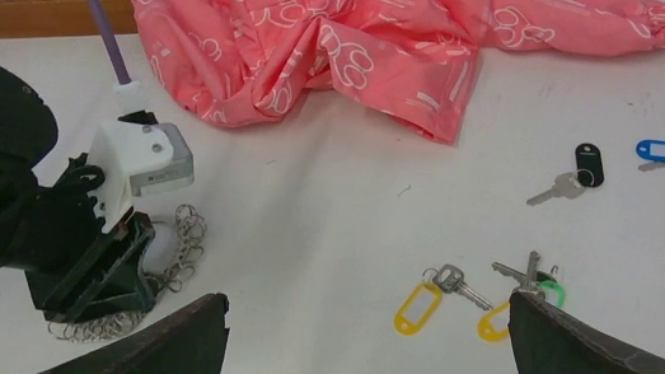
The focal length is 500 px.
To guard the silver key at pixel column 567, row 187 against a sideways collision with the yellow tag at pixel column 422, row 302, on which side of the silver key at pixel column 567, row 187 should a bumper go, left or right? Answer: Left.
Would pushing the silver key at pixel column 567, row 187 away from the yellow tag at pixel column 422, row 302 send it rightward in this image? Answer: Yes.
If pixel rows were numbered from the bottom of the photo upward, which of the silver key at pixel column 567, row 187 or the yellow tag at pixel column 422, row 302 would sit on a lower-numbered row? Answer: The yellow tag.
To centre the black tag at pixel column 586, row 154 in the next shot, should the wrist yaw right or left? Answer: Right.
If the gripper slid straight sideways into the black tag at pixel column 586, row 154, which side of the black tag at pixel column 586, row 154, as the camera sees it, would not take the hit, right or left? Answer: Right.
